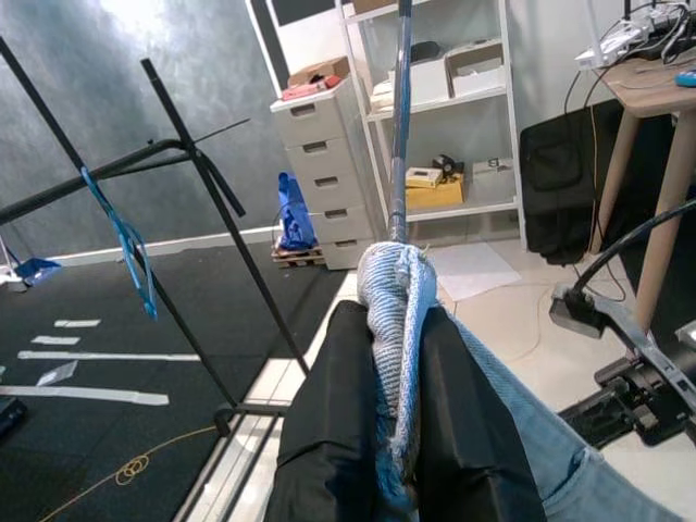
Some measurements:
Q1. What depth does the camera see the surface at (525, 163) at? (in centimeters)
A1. roughly 156.1 cm

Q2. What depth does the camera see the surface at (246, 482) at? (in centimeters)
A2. roughly 107.8 cm

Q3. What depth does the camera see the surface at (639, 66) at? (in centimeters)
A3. roughly 98.1 cm

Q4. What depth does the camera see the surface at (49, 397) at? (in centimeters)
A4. roughly 157.7 cm

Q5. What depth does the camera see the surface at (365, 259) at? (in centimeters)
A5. roughly 10.0 cm

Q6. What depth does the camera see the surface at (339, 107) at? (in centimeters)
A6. roughly 149.0 cm

